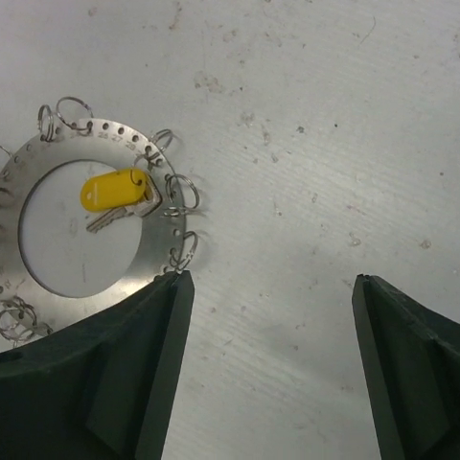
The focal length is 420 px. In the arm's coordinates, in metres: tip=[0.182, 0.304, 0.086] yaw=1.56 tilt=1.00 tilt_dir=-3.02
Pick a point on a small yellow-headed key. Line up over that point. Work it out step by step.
Small yellow-headed key: at (114, 189)
Where the gripper would land: (303, 278)
Error right in the picture ≈ -0.114 m
Error up in the picture ≈ 0.053 m
Picture right, in the arm's axes = (cos(yaw), sin(yaw)) = (cos(1.56), sin(1.56)) = (0.011, 1.000)
Picture up, in the arm's axes = (-sin(yaw), cos(yaw)) = (-1.000, 0.011)
Move = error right × picture right + error up × picture up = -0.114 × (0.011, 1.000) + 0.053 × (-1.000, 0.011) = (-0.054, -0.113) m
Goal = tip + move = (0.182, 0.304) + (-0.054, -0.113) = (0.128, 0.191) m
Distance to move = √((-0.054)² + (-0.113)²) = 0.125 m
Lined up to begin with (within 0.02 m)? 0.125 ≥ 0.02, so no
